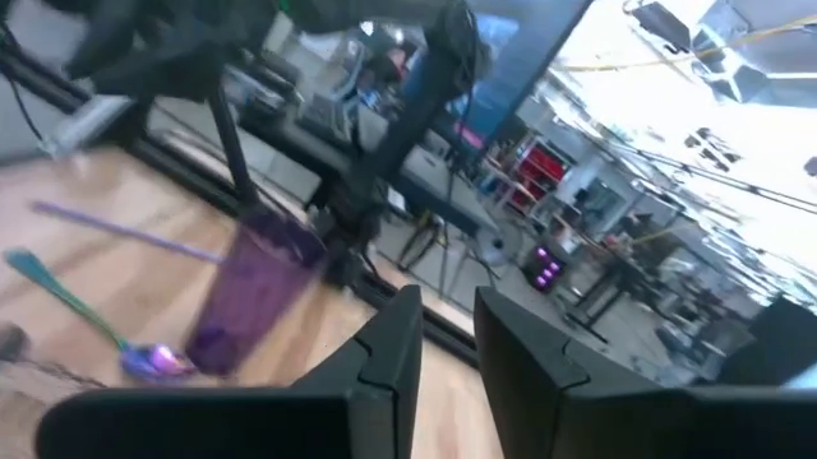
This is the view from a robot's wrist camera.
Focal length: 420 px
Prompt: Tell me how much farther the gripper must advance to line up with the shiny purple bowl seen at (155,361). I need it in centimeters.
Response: 21 cm

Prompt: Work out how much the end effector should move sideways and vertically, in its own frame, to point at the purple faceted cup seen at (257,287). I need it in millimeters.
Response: 141 mm to the left; 114 mm down

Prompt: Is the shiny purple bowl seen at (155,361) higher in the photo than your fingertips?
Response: no

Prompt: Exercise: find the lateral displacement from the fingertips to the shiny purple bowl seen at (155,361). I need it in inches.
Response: 9 in to the left

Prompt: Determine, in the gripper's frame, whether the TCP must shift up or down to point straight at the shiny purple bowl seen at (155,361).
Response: down

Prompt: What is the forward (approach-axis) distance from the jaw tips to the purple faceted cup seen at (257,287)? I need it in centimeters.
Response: 22 cm

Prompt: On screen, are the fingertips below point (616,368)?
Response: no

